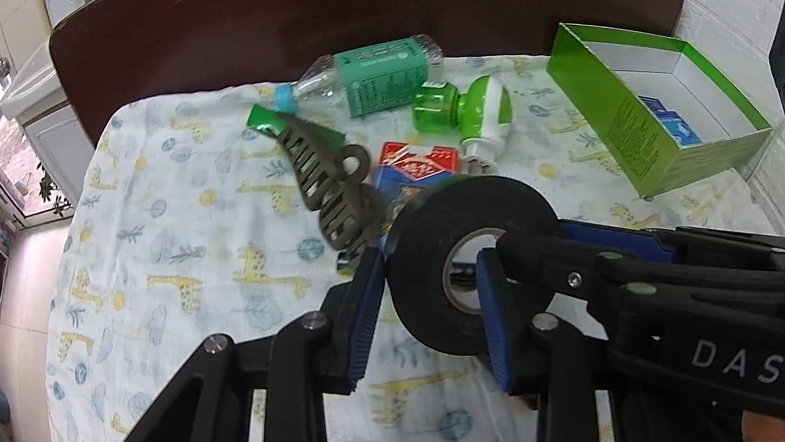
Input: Getting the green carton seen at (603, 68) to the giraffe cloth seen at (193, 236) means moving it which way on screen, right or left?
(A) left
(B) right
Output: A
Input: Horizontally, relative to the giraffe cloth seen at (193, 236), is the green label seen at (381, 75) left or right in the picture?
(A) right
(B) left
Output: A
Input: Is the green label seen at (381, 75) skinnier than 5 cm?
(A) Yes
(B) No
Output: B
Input: If you start at the giraffe cloth seen at (193, 236) and move toward the green carton seen at (603, 68) in the picture, do you go down or up?
(A) down
(B) up
Output: B
Input: Tell me whether the giraffe cloth seen at (193, 236) needs to go down or up in the image to reach the green label seen at (381, 75).
(A) down
(B) up
Output: B
